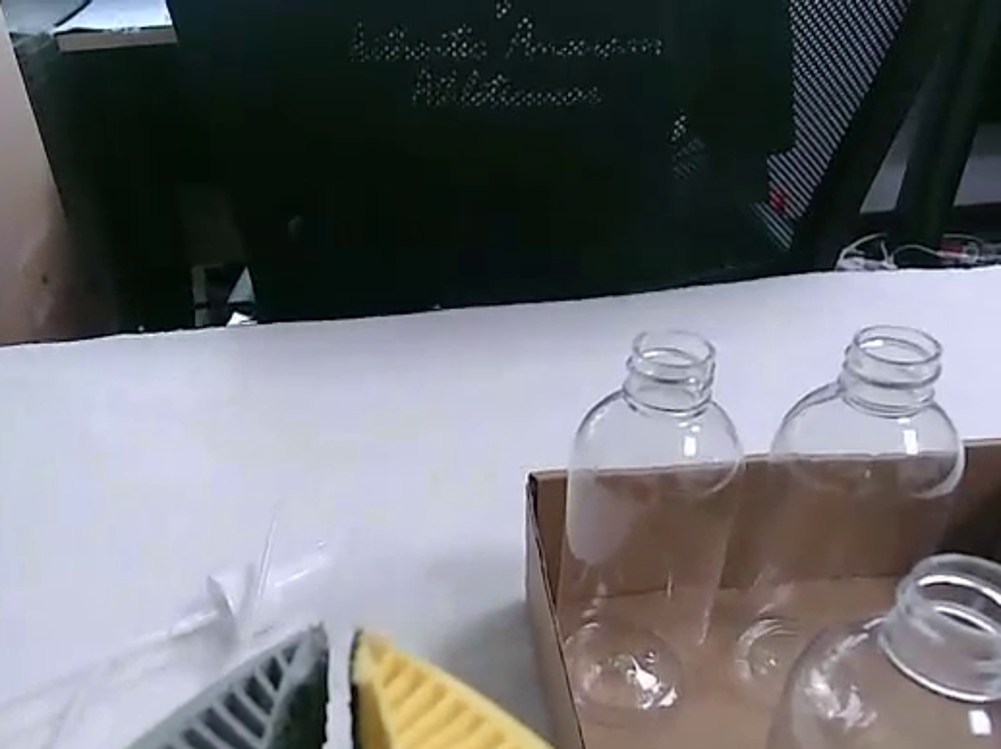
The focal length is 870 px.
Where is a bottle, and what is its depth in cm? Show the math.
Location: (656, 468)
Endpoints: (567, 515), (726, 540)
Size in pixels = sqrt((726 - 567)**2 + (540 - 515)**2) = 161 px
Real size ~ 4.1 cm
Distance = focal length * real size / size in pixels = 870 * 4.1 / 161 = 22.2 cm
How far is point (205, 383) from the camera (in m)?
0.434
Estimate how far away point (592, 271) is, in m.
0.677
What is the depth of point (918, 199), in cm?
236.3
